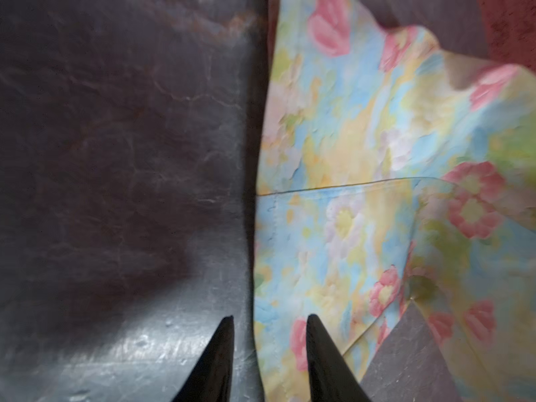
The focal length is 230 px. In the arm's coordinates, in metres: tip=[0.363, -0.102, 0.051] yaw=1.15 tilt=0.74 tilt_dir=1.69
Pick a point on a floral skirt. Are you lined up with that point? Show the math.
Floral skirt: pixel (425, 175)
Spot straight below the gripper: (229, 290)
Error right in the picture ≈ 0.190 m
Error up in the picture ≈ 0.056 m
Picture right, in the arm's axes = (cos(yaw), sin(yaw)) = (cos(1.15), sin(1.15)) = (0.408, 0.913)
Picture up, in the arm's axes = (-sin(yaw), cos(yaw)) = (-0.913, 0.408)
Move = error right * picture right + error up * picture up = 0.190 * (0.408, 0.913) + 0.056 * (-0.913, 0.408) = (0.026, 0.196) m
Target = tip + move = (0.363, -0.102) + (0.026, 0.196) = (0.389, 0.094) m
Length of the move = sqrt(0.026^2 + 0.196^2) = 0.198 m
Lined up (within 0.02 m)? 0.198 >= 0.02, so no
